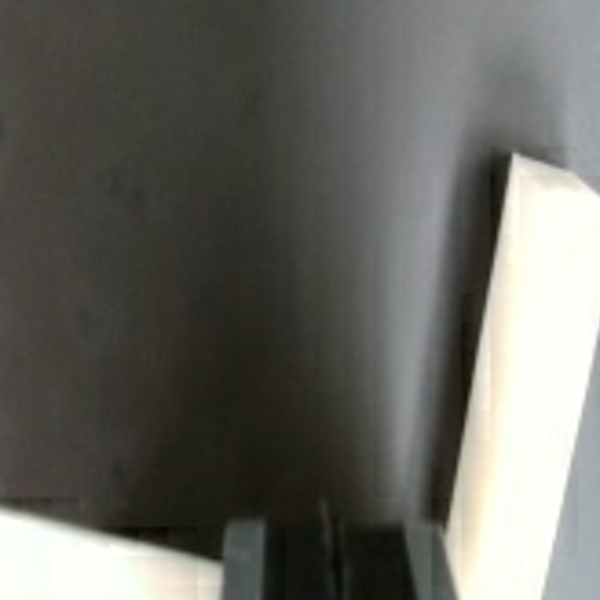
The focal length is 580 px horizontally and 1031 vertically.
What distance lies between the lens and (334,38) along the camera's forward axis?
182 mm

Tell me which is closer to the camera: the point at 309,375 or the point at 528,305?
the point at 528,305

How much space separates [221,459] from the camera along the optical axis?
0.209 metres

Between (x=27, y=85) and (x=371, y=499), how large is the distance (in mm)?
142

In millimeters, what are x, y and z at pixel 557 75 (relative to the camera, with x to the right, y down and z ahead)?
(84, -41, 188)

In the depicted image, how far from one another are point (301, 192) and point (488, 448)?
77 mm

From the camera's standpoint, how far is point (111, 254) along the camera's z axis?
193mm

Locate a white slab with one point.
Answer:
(53, 587)

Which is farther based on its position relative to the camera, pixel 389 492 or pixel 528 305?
pixel 389 492

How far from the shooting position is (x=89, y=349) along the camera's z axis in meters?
0.199

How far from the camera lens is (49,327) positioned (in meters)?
0.197

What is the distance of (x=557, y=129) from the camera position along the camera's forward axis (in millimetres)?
191

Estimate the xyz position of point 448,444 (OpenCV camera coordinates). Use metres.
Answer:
(0.054, 0.029, 0.211)

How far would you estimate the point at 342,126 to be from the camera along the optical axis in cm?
18.8

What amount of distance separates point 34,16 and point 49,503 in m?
0.096

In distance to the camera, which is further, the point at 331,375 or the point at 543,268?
the point at 331,375

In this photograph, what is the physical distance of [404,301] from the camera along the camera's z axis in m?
0.200
